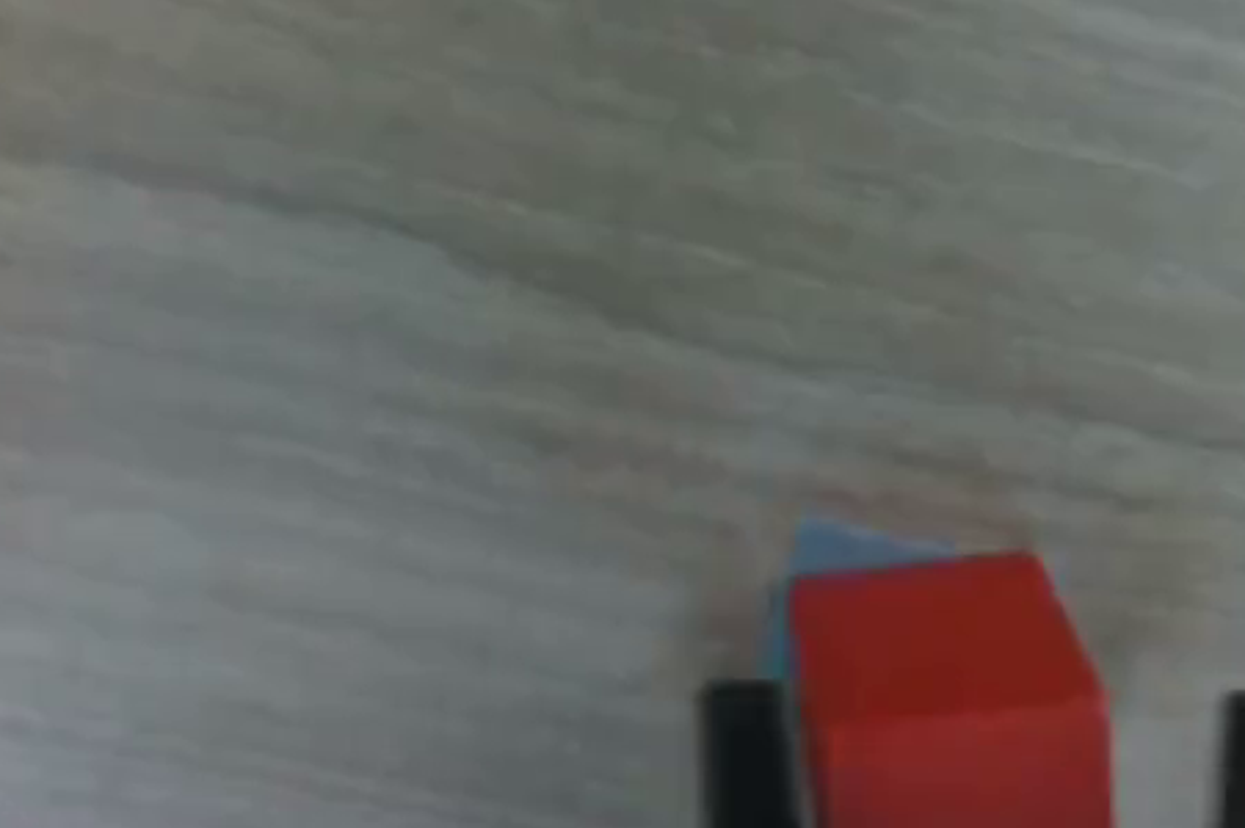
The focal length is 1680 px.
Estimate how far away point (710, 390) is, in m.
0.162
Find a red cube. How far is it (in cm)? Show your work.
Pixel: (948, 683)
Opposite edges: (805, 730), (1102, 699)
Size in the image = √((1102 - 805)² + (730 - 699)²) = 299 px
Physical size ≈ 2.5 cm
Depth = focal length × physical size / size in the image = 1680 × 2.5 / 299 = 14.0 cm
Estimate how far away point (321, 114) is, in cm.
15.3
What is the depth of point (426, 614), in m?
0.167
